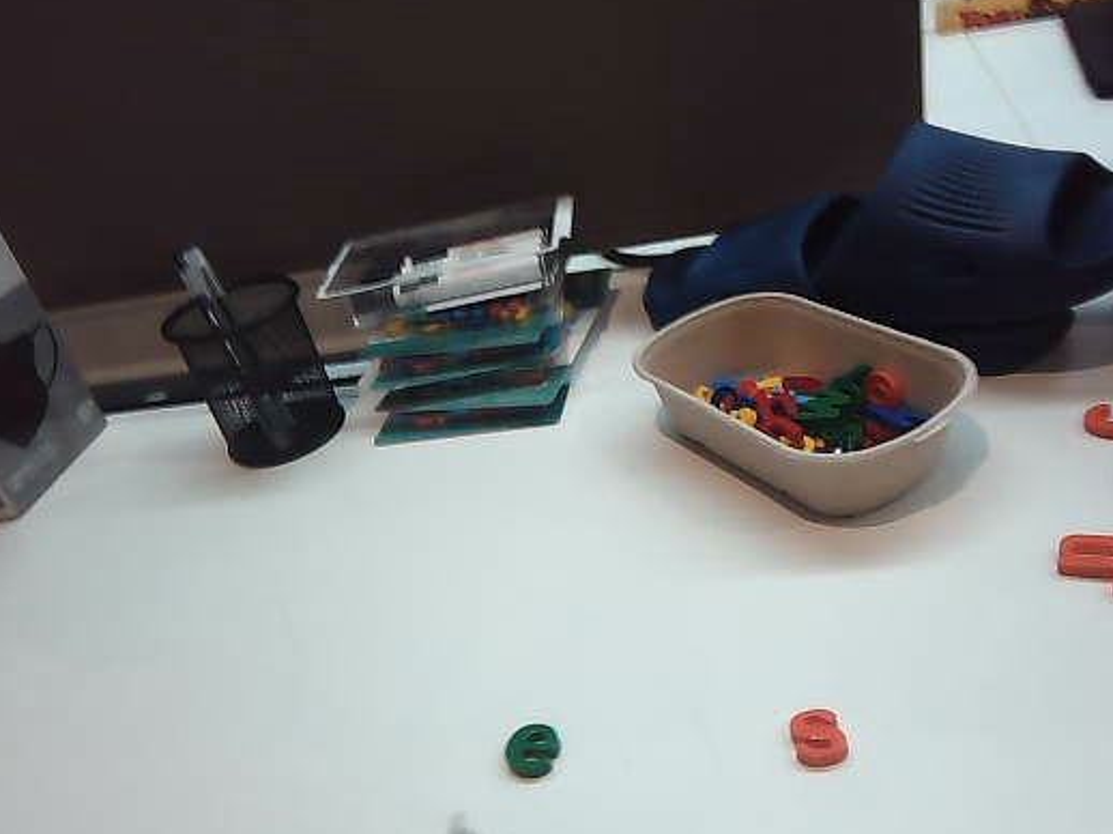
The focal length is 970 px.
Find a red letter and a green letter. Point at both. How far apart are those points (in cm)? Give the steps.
Red letter: at (819, 734), depth ≈ 37.7 cm
Green letter: at (536, 746), depth ≈ 40.2 cm
Gap across the image ≈ 11.1 cm
Depth gap = 40.2 − 37.7 = 2.5 cm
Distance = √(gap across the image² + depth gap²) = √(11.1² + 2.5²) = 11.4 cm
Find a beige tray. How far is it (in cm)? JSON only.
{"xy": [912, 446], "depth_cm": 44.8}
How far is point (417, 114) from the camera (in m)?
0.721
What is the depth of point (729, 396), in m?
0.569
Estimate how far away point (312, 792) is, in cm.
41.8
